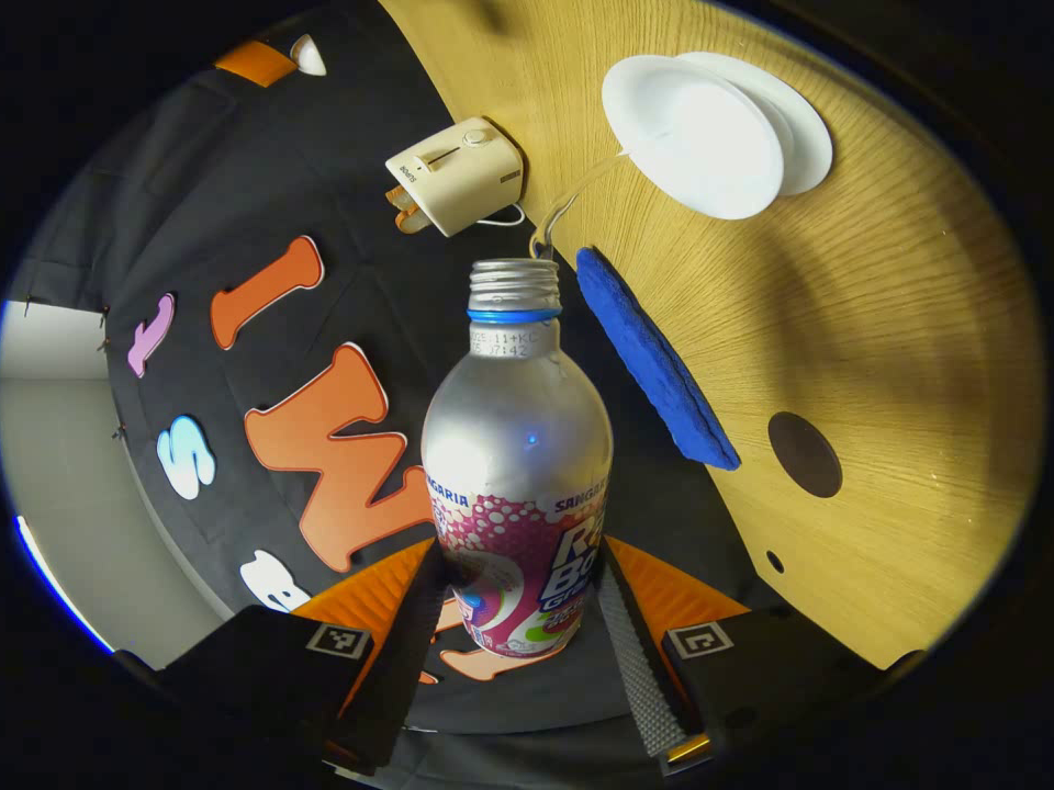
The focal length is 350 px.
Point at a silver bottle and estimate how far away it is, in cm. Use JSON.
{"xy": [517, 431], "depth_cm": 8.3}
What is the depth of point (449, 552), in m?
0.105
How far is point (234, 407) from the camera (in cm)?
54.0
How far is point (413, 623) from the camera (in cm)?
8.3
